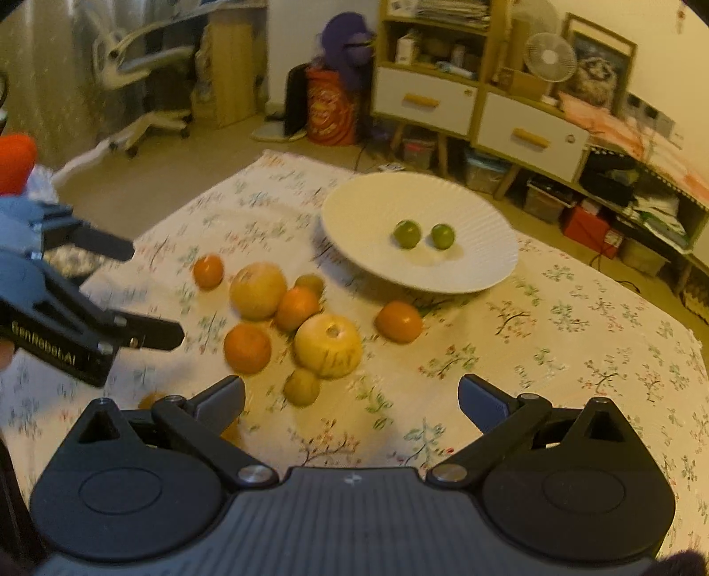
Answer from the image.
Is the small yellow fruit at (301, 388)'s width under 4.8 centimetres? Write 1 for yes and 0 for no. 1
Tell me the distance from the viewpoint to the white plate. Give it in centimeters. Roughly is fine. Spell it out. Thirty-seven centimetres.
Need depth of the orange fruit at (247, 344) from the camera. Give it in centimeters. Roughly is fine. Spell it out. Twenty-four centimetres.
